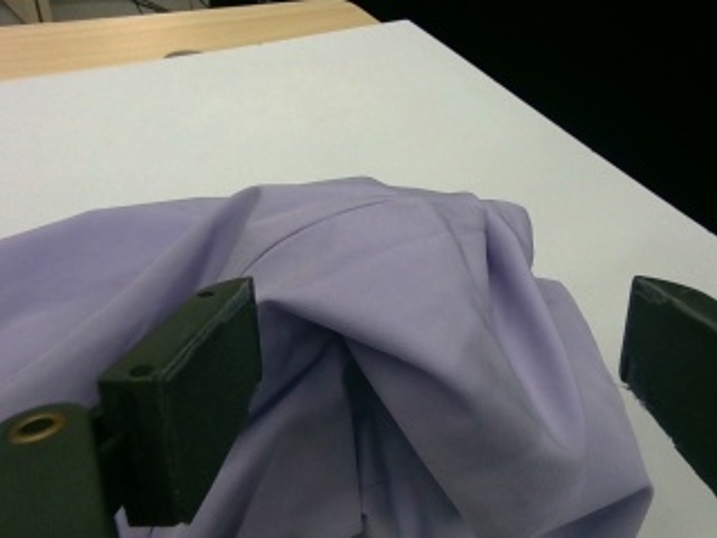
Question: Depth to the point at (422, 61), please. Use metres. A rough figure will do. Tell me briefly.
Answer: Somewhere near 0.48 m.

Question: Locate the cloth with one point.
Answer: (411, 270)

Question: What is the true 3D distance from the point at (435, 460) to the point at (274, 305)? Use metres. A rough figure will do. Tell me briefly.
Answer: Estimated: 0.05 m.

